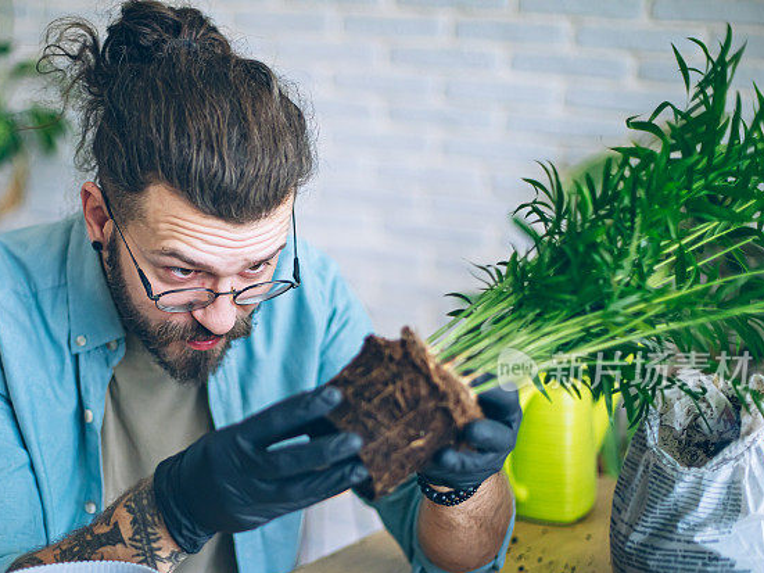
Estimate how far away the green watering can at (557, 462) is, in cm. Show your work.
Opposite edges: (571, 388), (548, 524)
Physical size ≈ 20.6 cm
Size in the image = √((571 - 548)² + (524 - 388)²) = 138 px
Focal length ≈ 940 px
Depth = focal length · physical size / size in the image = 940 · 20.6 / 138 = 140.3 cm
